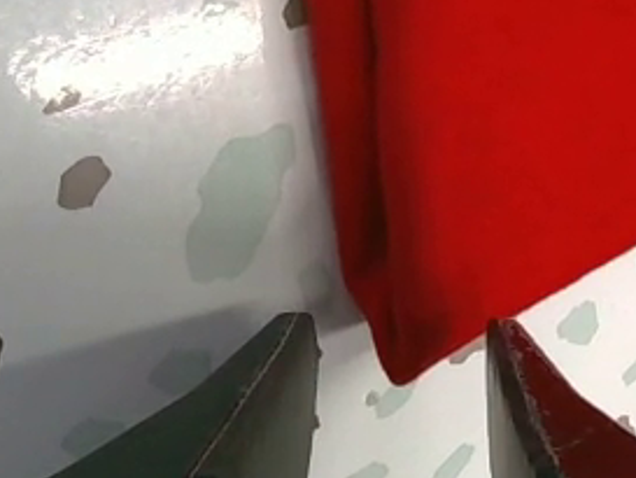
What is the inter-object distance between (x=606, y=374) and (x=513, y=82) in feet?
0.328

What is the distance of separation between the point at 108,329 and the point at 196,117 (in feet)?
0.114

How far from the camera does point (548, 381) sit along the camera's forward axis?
10.8 centimetres

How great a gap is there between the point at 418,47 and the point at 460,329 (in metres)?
0.054

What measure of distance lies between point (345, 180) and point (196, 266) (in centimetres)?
2.8

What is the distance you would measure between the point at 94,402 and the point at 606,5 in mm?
114

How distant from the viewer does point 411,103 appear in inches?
5.77

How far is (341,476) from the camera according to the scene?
0.182 meters

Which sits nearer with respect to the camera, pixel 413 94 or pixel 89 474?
pixel 89 474

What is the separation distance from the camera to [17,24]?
12.2cm

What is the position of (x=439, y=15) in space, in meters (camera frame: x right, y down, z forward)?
(0.020, -0.036, 0.144)

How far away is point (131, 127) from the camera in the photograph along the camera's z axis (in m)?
0.135

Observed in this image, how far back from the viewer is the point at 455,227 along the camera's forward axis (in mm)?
159

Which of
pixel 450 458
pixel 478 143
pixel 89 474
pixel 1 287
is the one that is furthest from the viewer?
pixel 450 458

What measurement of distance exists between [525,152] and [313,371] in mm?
58

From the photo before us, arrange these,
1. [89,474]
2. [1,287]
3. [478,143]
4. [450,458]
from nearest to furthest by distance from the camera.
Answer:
[89,474]
[1,287]
[478,143]
[450,458]

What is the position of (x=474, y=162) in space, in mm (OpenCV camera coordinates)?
(28, -14, 158)

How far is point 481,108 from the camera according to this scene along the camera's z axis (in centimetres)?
15.5

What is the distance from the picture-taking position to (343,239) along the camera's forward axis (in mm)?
160

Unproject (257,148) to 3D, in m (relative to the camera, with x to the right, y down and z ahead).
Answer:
(-0.009, -0.015, 0.148)

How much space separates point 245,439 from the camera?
98 millimetres

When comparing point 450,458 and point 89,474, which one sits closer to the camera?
point 89,474

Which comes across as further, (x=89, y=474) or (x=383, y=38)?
(x=383, y=38)
